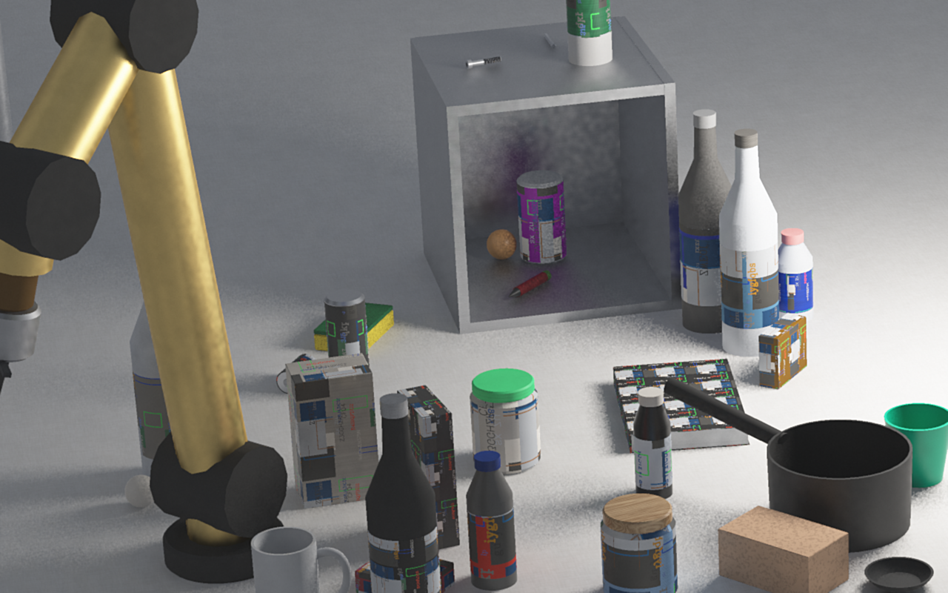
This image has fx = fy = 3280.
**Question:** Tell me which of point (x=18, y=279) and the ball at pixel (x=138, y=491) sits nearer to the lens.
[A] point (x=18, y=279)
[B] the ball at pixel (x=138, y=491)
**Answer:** [A]

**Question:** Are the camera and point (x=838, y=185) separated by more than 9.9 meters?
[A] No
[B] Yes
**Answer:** [A]

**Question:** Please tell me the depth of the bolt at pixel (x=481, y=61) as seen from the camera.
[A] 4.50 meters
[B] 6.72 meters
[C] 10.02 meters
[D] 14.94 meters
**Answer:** [A]

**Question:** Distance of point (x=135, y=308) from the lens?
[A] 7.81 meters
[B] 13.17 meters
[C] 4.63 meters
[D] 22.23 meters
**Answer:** [C]

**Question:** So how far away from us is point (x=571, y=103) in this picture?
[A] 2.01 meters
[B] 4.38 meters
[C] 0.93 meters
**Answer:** [B]

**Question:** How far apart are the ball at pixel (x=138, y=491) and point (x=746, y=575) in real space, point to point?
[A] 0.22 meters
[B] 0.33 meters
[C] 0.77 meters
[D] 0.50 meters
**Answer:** [C]

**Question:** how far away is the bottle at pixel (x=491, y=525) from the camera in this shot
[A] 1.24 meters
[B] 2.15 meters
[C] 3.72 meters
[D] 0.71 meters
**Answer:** [C]

